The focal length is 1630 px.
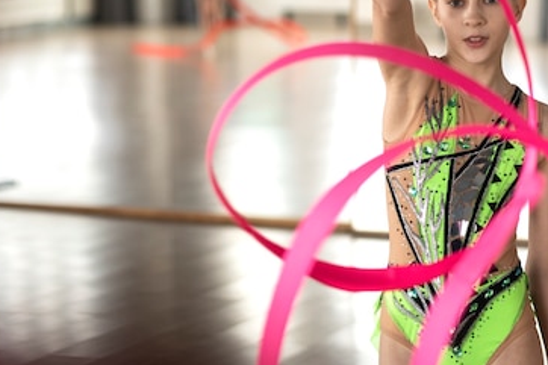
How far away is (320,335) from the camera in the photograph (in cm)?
558

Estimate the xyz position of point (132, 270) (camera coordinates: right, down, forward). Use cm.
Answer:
(-57, 35, 663)

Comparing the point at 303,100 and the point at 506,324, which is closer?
the point at 506,324

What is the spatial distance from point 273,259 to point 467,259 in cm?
436

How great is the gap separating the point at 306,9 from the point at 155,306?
16512 mm

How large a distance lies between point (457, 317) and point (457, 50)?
457 mm

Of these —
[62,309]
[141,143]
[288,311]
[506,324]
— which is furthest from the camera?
[141,143]

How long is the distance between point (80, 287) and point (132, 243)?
3.11 feet

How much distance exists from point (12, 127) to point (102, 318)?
5.84 m

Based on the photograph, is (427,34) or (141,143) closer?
(141,143)

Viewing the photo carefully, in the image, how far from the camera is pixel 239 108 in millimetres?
12567

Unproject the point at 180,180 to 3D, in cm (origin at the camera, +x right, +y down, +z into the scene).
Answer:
(-51, -1, 891)

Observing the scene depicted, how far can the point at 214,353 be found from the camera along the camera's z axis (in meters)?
5.30

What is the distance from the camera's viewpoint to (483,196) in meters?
2.78

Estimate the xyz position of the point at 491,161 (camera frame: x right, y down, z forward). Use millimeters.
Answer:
(372, -36, 2788)

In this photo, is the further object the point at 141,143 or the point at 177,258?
the point at 141,143

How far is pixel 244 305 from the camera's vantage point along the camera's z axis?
236 inches

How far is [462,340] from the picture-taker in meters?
2.82

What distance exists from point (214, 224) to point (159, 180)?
126 centimetres

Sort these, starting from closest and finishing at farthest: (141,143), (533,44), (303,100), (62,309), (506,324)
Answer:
1. (506,324)
2. (62,309)
3. (141,143)
4. (303,100)
5. (533,44)

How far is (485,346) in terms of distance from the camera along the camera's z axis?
283 centimetres

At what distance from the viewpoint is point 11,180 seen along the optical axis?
29.0 ft

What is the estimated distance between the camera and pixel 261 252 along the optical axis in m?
6.98
